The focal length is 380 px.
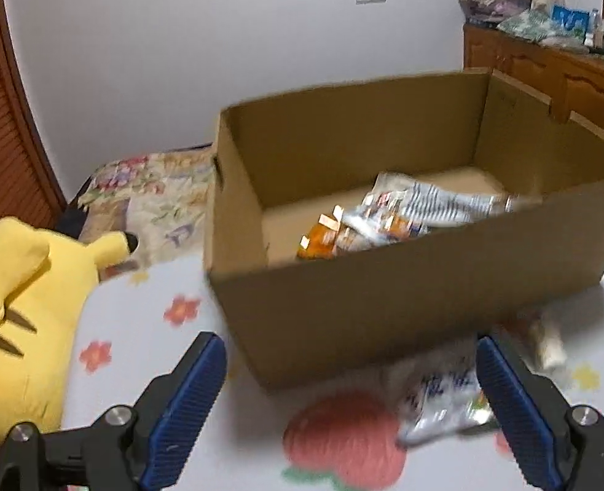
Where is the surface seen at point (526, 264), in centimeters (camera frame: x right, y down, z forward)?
(14.0, 1.3, 20.7)

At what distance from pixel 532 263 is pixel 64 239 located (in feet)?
2.175

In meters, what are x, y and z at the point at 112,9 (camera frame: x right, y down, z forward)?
(-0.983, -1.135, 1.427)

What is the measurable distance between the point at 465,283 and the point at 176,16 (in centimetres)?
190.1

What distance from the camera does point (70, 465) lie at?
0.061m

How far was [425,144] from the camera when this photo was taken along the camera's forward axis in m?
0.399

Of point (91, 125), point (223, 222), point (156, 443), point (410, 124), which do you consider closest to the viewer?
point (156, 443)

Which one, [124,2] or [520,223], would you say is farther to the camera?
[124,2]

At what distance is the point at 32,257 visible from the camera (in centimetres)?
47.1

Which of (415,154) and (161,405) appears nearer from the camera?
(161,405)

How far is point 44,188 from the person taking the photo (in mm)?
938

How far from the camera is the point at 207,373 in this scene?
101 mm

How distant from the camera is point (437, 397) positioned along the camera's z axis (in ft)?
0.675

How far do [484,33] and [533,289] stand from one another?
6.620 feet

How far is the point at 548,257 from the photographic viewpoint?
20.8 centimetres

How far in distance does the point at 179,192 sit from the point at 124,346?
2.753 feet

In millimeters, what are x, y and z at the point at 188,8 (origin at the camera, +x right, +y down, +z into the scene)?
(-594, -1141, 1528)

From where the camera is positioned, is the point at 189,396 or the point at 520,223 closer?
the point at 189,396

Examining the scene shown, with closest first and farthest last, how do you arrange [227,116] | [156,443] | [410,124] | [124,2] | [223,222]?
[156,443], [223,222], [227,116], [410,124], [124,2]

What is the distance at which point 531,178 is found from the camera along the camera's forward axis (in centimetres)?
32.4

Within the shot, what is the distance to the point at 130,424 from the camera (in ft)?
0.235

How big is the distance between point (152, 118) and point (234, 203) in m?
1.849

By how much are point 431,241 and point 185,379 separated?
129 mm
